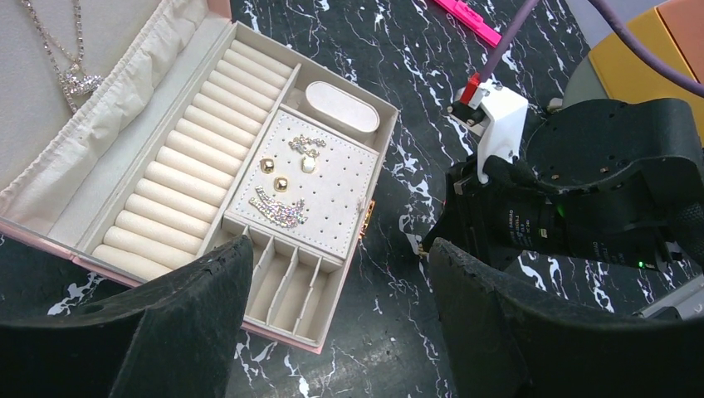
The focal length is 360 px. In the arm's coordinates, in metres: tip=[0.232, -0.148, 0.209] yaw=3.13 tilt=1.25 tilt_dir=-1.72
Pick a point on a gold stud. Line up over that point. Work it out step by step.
Gold stud: at (280, 182)
Spot straight below the gripper: (274, 283)
Gap right in the picture ~ -0.004 m
Gap up in the picture ~ 0.077 m
Picture right, in the arm's axes = (cos(yaw), sin(yaw)) = (cos(3.13), sin(3.13)) = (-1.000, 0.012)
Picture up, in the arm's axes = (-sin(yaw), cos(yaw)) = (-0.012, -1.000)
Move = gap right * picture right + gap up * picture up = -0.004 * (-1.000, 0.012) + 0.077 * (-0.012, -1.000) = (0.003, -0.077) m
Target = tip + move = (0.232, -0.148) + (0.003, -0.077) = (0.235, -0.225) m
Length of the move = sqrt(0.003**2 + (-0.077)**2) = 0.077 m
Lined up already (within 0.02 m)? 0.077 >= 0.02, so no
